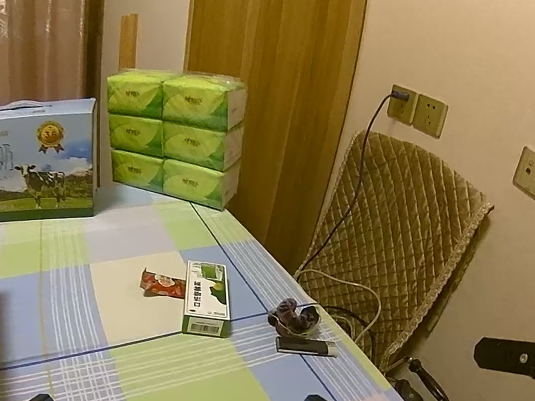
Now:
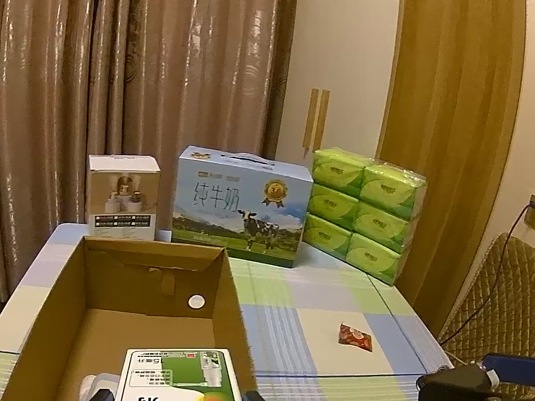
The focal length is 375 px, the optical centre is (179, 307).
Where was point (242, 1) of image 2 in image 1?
out of view
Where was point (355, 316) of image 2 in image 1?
[167, 256]
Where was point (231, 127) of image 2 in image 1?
[50, 77]
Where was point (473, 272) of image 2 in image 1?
[334, 179]
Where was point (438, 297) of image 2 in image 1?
[299, 212]
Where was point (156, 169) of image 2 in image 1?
out of view
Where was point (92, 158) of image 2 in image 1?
out of view
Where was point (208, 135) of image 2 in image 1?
[25, 92]
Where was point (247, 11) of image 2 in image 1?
out of view
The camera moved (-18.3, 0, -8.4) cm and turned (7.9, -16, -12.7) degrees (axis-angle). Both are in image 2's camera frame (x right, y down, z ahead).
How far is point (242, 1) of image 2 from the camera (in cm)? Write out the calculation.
Match in image 1: out of view, so can't triangulate
Depth by eye ≈ 118.2 cm
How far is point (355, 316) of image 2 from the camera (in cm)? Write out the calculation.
Match in image 1: (167, 256)
Lens distortion: too large to triangulate
Depth by eye ≈ 66.6 cm
